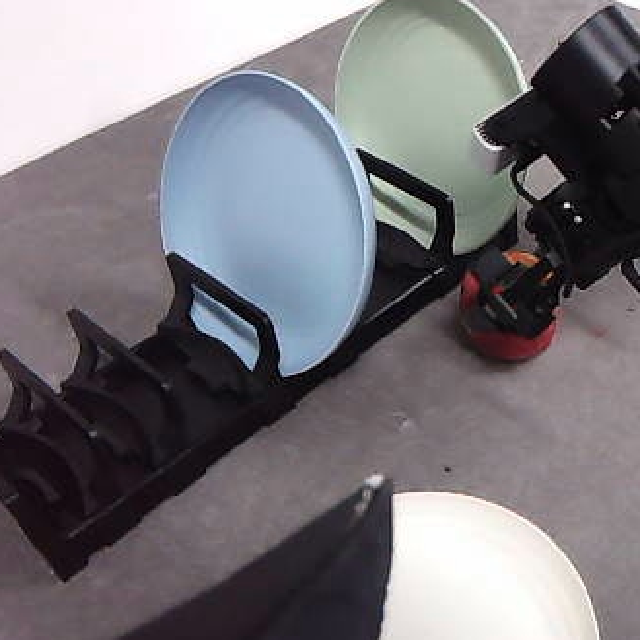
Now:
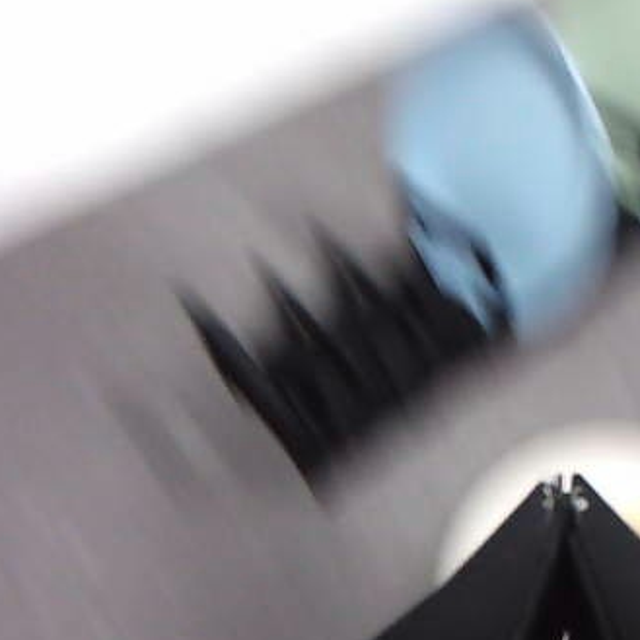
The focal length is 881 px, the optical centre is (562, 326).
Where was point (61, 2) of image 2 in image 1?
out of view
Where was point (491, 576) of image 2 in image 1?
on the gripper
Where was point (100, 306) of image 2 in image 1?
out of view
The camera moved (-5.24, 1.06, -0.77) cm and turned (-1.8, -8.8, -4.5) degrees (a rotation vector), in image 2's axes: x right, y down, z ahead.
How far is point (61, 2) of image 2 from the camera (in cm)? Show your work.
Same point in image 1: out of view, so can't triangulate
Depth by eye ≈ 69.5 cm
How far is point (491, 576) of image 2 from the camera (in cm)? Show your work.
Same point in image 1: it moves with the camera, so can't triangulate
Depth by eye ≈ 9.8 cm
